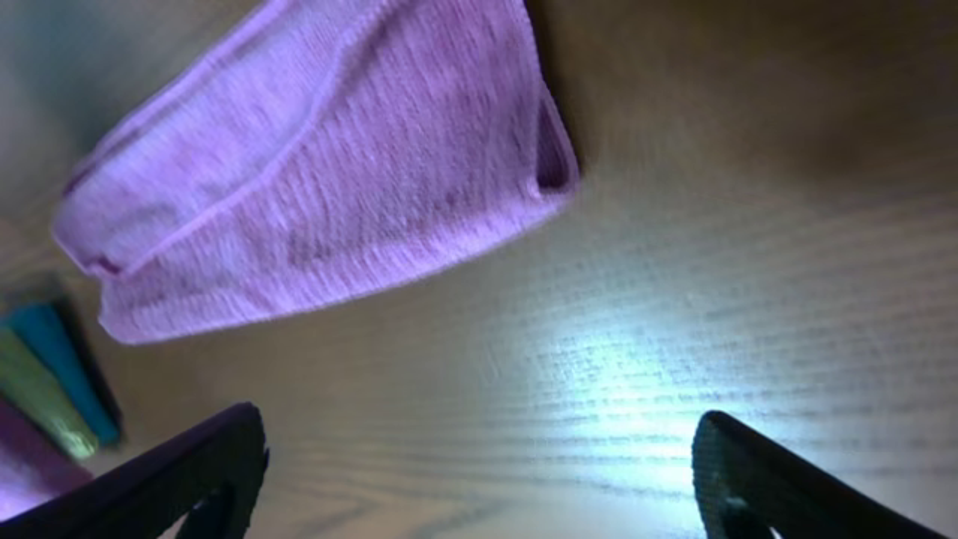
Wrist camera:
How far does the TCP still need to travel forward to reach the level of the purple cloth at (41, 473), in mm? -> It's 178 millimeters.
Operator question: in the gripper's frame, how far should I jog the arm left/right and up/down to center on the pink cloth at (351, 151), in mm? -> Shift 51 millimeters left and 32 millimeters up.
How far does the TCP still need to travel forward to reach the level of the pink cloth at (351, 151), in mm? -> It's 127 millimeters.
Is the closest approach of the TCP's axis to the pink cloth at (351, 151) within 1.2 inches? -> nope
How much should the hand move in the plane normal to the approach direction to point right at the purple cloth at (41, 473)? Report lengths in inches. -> You'd move 12.3 inches left and 8.1 inches down.
